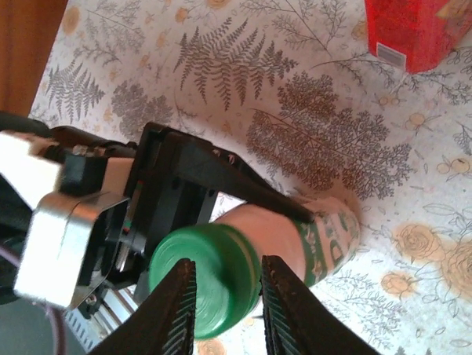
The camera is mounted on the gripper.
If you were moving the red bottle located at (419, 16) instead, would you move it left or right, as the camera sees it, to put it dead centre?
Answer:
Left.
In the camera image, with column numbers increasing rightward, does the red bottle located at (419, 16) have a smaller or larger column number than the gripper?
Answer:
Larger.
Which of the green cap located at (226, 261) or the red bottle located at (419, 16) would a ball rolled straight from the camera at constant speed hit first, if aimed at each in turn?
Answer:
The green cap.
